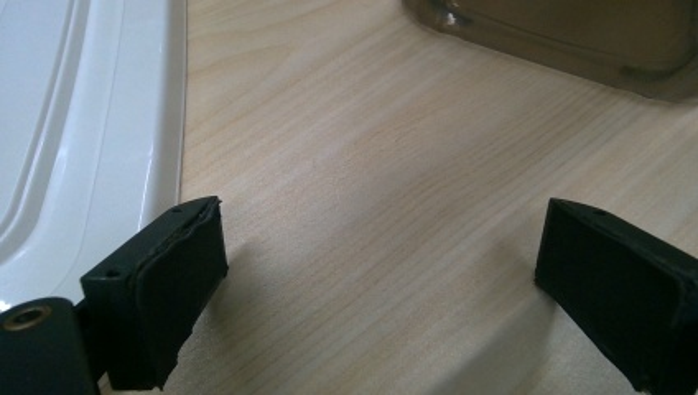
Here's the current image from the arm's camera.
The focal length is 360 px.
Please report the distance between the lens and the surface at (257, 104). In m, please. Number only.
0.126
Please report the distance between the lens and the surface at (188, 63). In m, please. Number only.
0.136
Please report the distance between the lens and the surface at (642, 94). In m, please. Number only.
0.128
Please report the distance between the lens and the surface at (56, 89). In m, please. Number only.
0.130
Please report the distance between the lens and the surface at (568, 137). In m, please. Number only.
0.120
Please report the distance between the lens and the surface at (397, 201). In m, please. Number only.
0.109
